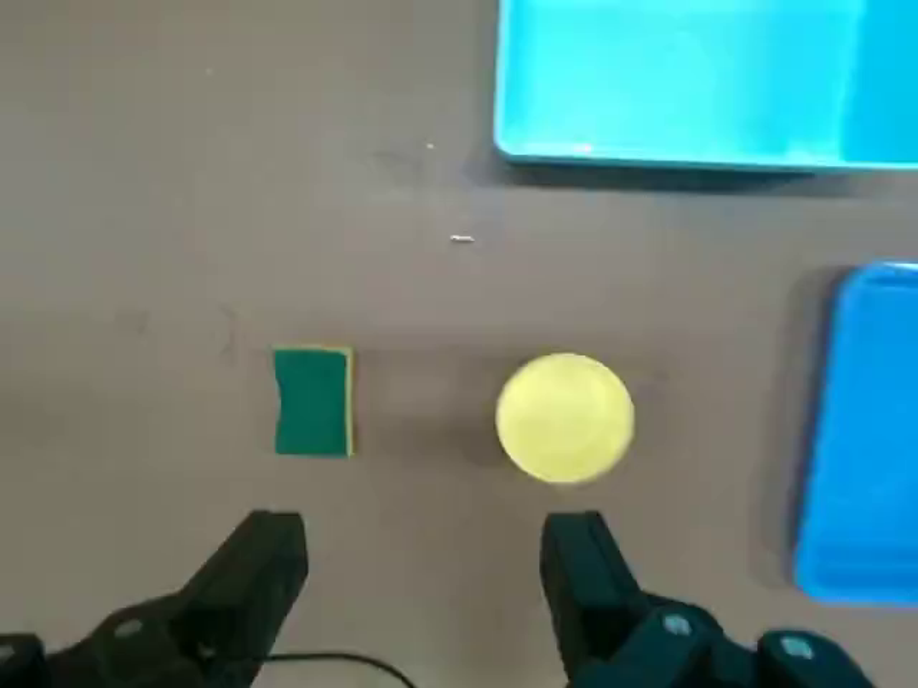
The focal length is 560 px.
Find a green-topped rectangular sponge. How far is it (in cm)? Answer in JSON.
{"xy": [313, 376], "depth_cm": 51.5}
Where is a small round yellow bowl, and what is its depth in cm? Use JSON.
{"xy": [565, 409], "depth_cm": 50.6}
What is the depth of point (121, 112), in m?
0.491
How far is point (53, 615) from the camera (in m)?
0.584
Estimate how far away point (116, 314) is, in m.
0.524
